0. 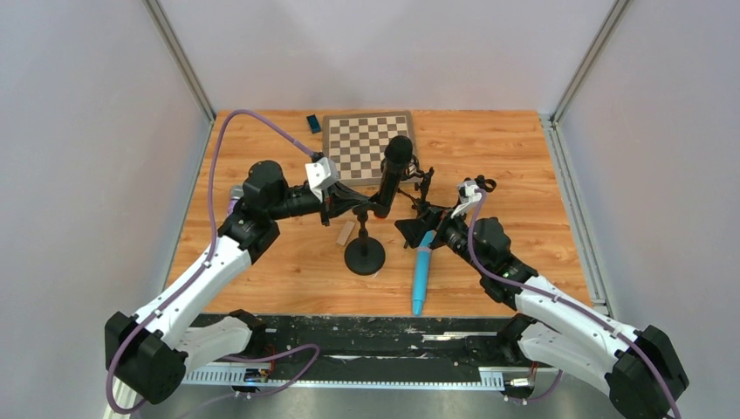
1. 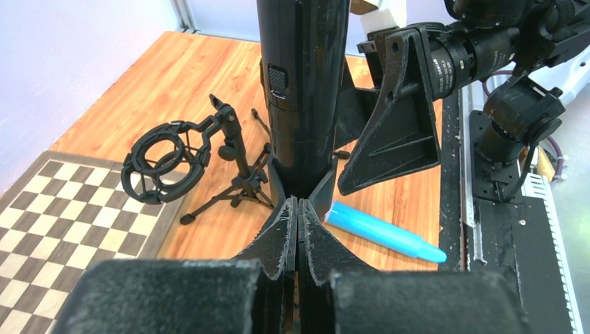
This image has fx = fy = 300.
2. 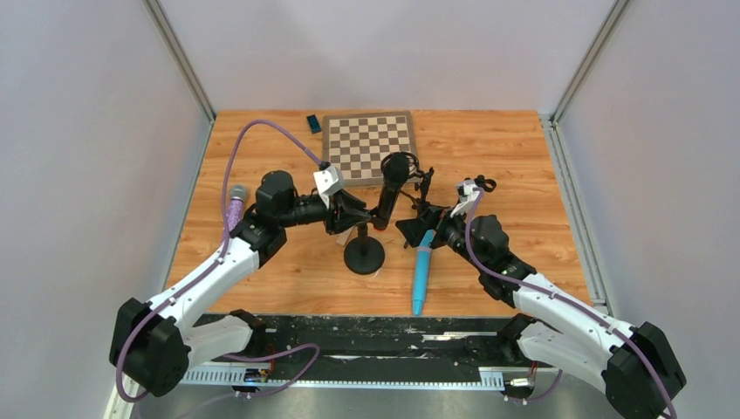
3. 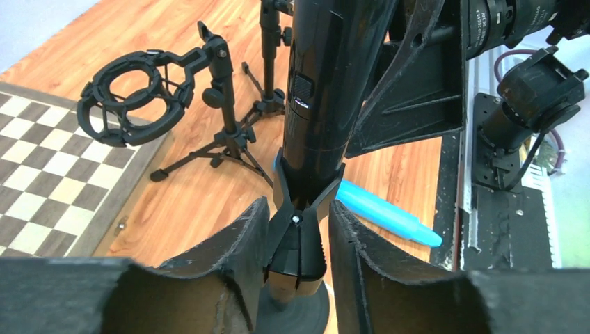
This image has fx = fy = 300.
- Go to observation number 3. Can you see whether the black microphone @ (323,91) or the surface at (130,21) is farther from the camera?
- The surface at (130,21)
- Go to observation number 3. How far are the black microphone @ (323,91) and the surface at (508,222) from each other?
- 41.9cm
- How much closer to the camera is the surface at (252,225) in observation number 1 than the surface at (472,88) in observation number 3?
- 10.0cm
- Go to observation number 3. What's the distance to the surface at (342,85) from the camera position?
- 11.9cm
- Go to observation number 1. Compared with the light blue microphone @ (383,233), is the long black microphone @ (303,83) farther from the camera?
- No
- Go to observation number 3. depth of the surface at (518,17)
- 21.9cm
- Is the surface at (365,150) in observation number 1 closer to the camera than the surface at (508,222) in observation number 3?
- Yes
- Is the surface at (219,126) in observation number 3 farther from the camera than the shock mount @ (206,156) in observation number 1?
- Yes
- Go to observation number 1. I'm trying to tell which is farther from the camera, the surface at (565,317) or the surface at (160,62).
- The surface at (160,62)
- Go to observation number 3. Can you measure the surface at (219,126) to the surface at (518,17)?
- 37.9cm
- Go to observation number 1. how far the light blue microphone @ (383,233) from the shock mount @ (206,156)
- 25.7cm
